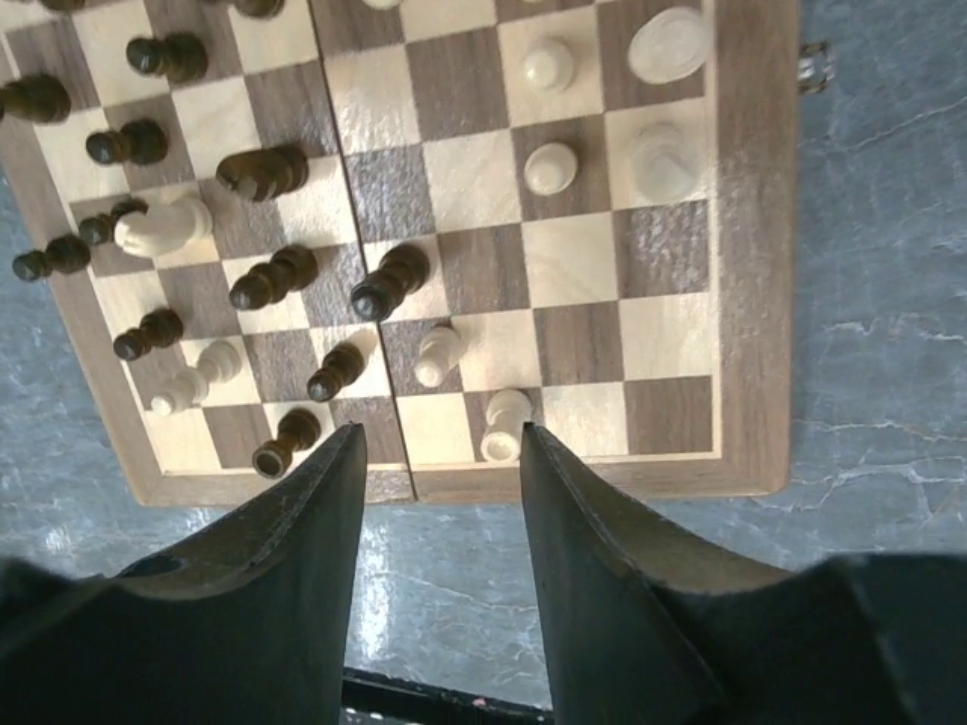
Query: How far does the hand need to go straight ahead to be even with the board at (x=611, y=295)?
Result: 3.1 inches
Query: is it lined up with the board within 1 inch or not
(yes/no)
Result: no
